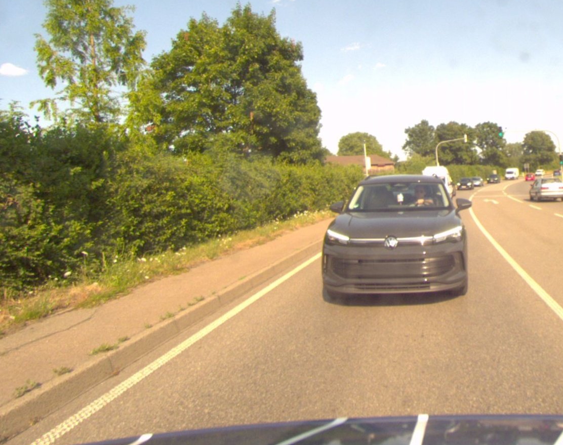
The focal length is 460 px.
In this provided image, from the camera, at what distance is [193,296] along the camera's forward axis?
725 cm

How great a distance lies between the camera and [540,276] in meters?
6.74

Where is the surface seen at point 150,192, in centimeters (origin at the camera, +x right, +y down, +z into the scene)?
(-220, -60, 963)

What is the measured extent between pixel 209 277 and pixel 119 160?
264 cm

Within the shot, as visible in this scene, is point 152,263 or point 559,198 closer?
point 152,263

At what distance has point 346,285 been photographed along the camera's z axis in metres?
5.30

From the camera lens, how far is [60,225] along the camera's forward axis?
7712mm

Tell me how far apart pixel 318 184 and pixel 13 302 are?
1479cm

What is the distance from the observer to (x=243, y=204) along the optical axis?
14.7 m

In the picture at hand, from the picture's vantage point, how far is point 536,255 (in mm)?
8511

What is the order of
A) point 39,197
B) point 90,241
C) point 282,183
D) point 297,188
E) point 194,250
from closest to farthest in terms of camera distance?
point 39,197
point 90,241
point 194,250
point 282,183
point 297,188

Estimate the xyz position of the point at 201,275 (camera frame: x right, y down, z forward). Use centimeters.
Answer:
(-121, 88, 885)

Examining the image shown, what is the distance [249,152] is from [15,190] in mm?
19086

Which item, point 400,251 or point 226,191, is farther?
point 226,191

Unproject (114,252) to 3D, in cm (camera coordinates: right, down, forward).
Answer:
(-249, 44, 878)

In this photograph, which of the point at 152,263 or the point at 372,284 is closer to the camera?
the point at 372,284

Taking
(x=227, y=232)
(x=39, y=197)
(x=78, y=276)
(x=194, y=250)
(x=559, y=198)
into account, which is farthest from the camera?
(x=559, y=198)

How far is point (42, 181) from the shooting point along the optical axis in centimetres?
795

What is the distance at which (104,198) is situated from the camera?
871 cm

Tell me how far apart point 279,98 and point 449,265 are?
60.7 ft

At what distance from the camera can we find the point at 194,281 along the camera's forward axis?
27.1 ft

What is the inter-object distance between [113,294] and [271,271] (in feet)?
7.68

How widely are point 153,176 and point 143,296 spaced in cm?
287
